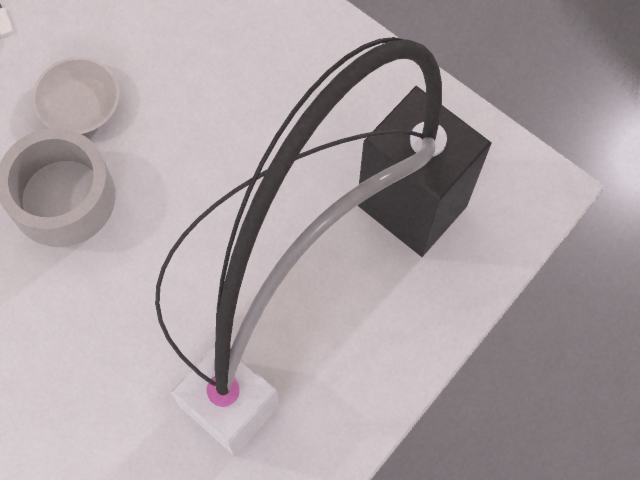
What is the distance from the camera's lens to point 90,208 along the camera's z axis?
89.6 centimetres

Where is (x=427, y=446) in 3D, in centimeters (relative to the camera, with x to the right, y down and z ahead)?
(17.7, 33.9, 167.0)

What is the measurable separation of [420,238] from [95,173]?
0.295m

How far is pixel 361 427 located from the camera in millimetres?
880

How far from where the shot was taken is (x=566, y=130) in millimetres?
1867

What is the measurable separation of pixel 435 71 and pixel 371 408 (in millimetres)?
340

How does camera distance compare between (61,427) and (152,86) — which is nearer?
(61,427)

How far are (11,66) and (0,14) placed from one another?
58mm

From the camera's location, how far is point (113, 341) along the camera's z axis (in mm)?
905

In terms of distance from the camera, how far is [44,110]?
97.1 cm

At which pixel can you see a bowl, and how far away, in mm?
[75, 95], 983 mm

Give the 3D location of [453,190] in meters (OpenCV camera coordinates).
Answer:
(0.108, -0.040, 0.821)

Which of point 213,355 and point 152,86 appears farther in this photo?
point 152,86

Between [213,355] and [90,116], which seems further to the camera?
[90,116]

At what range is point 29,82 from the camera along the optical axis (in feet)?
3.254

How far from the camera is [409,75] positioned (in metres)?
0.997

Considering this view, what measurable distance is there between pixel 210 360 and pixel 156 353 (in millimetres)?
94

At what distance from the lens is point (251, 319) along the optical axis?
0.710 metres
